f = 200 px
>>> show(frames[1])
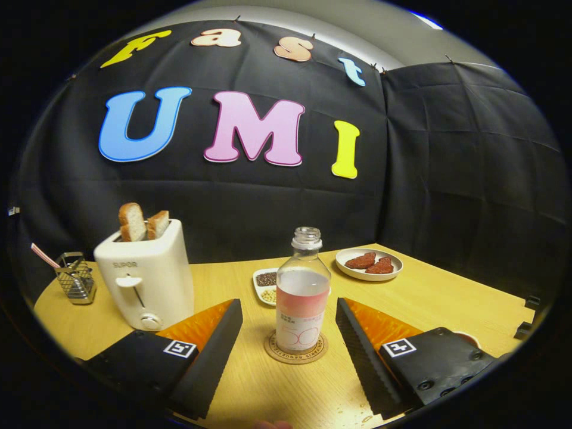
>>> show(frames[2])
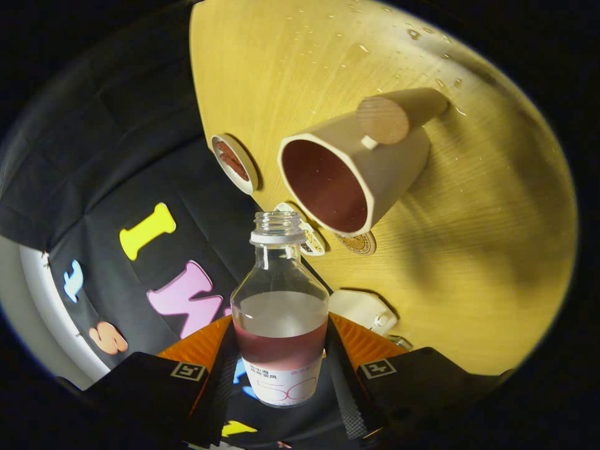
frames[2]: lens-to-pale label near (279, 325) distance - 94mm
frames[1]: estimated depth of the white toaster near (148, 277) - 179mm
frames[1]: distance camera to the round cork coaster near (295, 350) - 191mm
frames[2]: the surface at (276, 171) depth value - 413mm
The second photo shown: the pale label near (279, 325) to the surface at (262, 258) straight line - 43mm
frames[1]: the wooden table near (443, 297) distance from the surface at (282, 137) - 730mm
